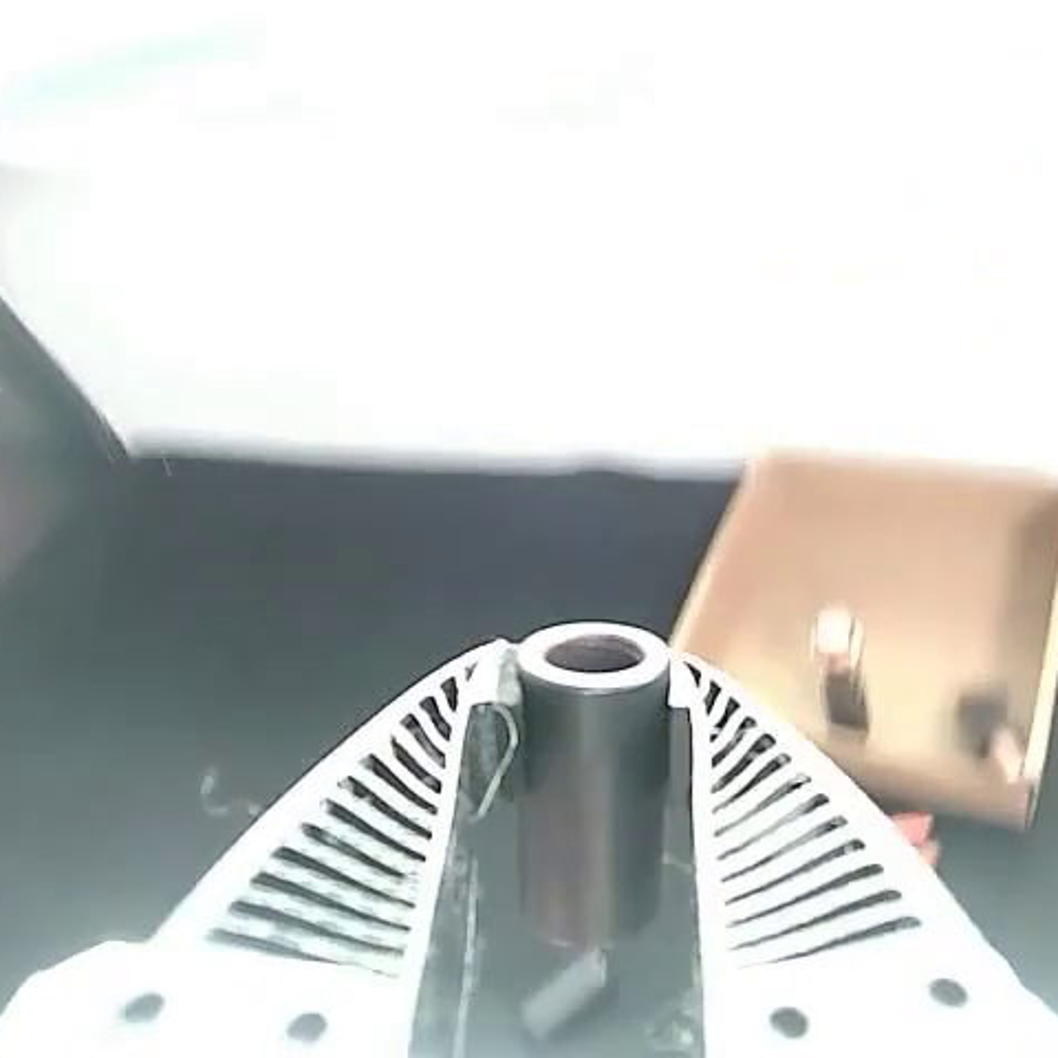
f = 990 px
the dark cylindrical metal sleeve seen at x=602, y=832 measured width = 1.9 cm.
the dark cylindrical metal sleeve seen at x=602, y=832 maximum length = 4.2 cm.
